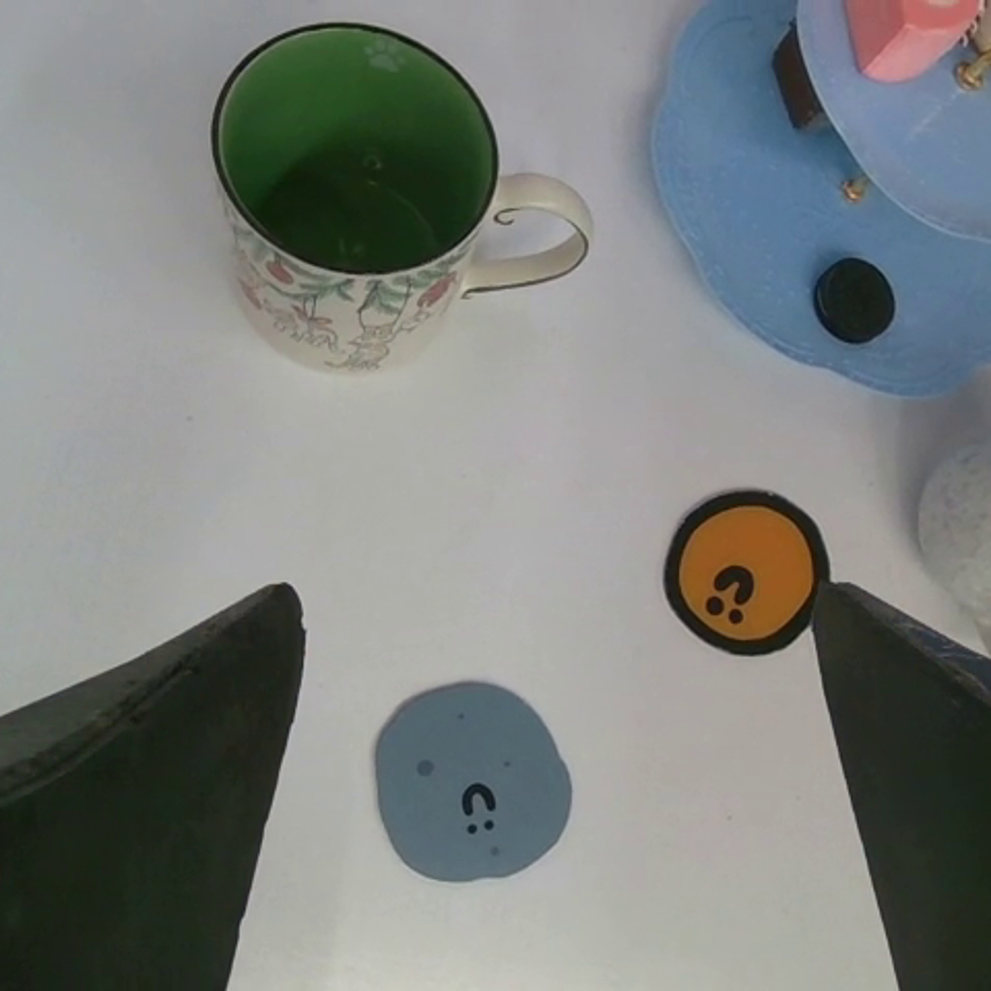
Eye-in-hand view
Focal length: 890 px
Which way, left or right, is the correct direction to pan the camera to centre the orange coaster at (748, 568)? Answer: right
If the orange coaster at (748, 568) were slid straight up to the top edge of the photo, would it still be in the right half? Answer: yes
